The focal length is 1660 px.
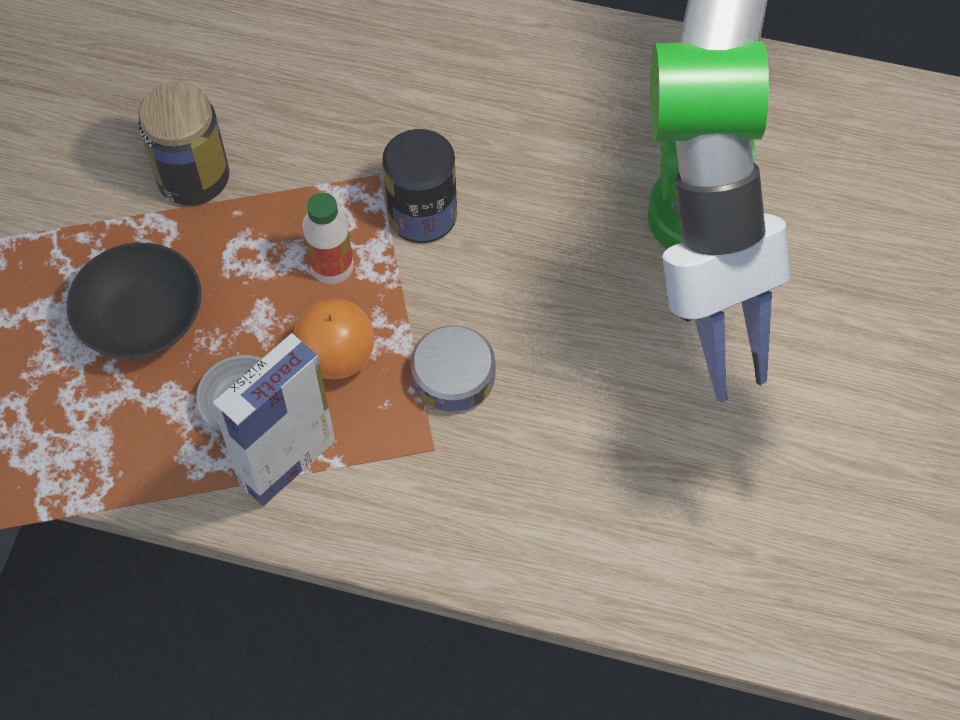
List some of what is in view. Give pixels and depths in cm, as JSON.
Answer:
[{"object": "can", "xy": [420, 185], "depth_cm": 167.2}, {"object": "box", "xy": [275, 419], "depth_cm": 151.6}]

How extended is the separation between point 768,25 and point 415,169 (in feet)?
5.26

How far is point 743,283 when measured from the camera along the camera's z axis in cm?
140.0

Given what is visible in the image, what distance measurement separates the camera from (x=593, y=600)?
5.160 ft

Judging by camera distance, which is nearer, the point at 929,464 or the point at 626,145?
the point at 929,464

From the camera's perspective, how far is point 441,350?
5.455ft

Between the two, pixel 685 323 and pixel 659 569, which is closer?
pixel 659 569

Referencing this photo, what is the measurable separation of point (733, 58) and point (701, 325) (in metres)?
0.24

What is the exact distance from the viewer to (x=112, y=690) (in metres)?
2.50

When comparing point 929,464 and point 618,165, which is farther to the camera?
point 618,165

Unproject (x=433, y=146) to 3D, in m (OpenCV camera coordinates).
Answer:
(-0.047, -0.218, 1.692)

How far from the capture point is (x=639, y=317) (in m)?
1.72

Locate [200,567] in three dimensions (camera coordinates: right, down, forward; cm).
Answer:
(-43.7, 32.4, 259.6)

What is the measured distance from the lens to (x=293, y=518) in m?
1.62

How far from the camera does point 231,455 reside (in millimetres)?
1567

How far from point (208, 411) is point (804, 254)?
64.2 cm

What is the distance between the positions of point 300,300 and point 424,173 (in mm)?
191

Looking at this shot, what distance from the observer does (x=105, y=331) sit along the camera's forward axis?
67.39 inches
